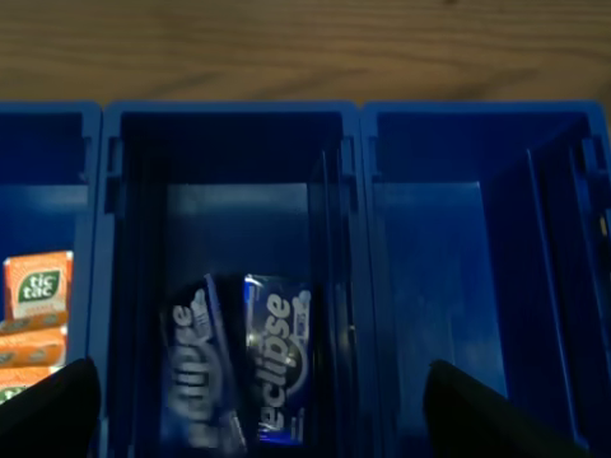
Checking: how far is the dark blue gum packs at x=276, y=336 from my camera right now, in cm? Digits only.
19.6

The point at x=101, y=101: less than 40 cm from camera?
yes

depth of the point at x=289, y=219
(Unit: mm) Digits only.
233

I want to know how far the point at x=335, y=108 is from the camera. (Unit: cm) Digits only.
16.6

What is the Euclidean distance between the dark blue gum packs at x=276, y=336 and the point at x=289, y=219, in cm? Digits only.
6.7

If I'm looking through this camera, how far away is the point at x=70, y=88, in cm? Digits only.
23.9

